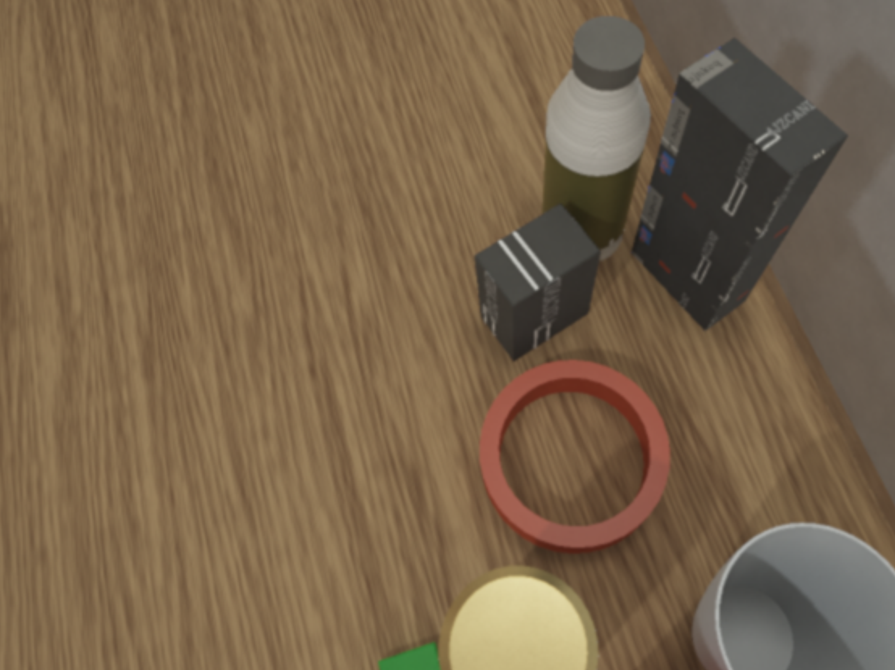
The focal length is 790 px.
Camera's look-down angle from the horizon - 67°
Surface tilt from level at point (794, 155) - 0°
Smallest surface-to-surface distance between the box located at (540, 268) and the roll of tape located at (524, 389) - 0.015 m
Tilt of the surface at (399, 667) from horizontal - 0°
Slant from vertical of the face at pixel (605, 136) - 20°
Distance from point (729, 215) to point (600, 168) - 0.064 m
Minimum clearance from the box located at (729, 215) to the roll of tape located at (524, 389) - 0.059 m
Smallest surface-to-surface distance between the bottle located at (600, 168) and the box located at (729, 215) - 0.008 m
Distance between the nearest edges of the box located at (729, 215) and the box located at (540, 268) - 0.044 m
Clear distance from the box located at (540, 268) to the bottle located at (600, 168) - 0.009 m
